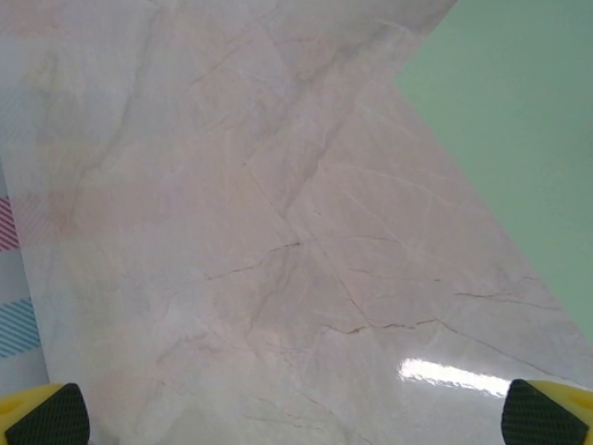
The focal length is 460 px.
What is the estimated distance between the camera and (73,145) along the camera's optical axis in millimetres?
450

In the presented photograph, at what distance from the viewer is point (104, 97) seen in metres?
0.379

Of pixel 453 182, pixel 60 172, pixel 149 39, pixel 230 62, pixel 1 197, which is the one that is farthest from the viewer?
pixel 1 197

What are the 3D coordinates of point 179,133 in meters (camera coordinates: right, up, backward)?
(-0.079, 0.060, -0.306)

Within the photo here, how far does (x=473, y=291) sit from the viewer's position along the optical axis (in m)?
0.176

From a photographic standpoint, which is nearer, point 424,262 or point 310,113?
point 424,262

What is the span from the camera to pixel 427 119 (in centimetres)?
17.8

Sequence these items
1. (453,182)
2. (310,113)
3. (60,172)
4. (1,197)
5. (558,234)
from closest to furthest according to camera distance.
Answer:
1. (558,234)
2. (453,182)
3. (310,113)
4. (60,172)
5. (1,197)

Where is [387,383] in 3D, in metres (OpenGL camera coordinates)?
(0.043, -0.076, -0.214)

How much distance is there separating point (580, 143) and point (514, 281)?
0.169 ft

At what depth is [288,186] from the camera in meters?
0.239

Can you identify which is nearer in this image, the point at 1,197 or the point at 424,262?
the point at 424,262

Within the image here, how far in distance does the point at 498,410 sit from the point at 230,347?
181 mm

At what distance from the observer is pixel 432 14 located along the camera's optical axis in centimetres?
16.9

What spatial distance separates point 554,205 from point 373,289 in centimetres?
8.6

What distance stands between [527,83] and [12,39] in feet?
1.935

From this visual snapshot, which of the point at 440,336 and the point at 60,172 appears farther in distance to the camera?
the point at 60,172

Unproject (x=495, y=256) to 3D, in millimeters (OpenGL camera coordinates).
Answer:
(73, -12, -167)

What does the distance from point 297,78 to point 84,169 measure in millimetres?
303

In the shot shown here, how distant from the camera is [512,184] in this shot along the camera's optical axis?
6.26 inches

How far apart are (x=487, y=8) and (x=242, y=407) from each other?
0.274 meters

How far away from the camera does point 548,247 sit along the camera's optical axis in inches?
6.06

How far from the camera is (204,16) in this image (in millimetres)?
265
